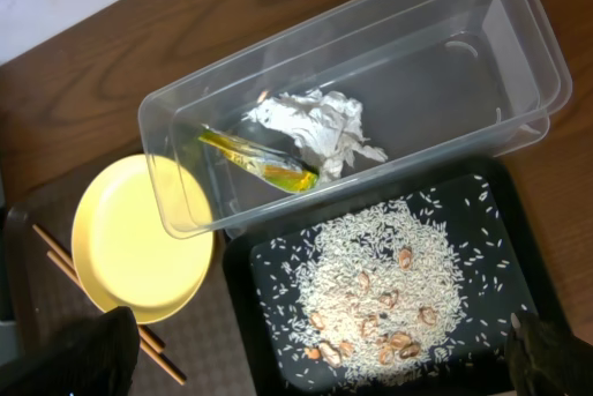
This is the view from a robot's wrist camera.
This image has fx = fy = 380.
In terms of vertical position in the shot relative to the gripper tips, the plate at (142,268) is further up.
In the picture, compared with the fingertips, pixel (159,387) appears lower.
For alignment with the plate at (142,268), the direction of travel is left.
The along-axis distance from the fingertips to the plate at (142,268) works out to 285 millimetres.
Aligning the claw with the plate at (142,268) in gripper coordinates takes 203 millimetres to the left and 172 millimetres down.
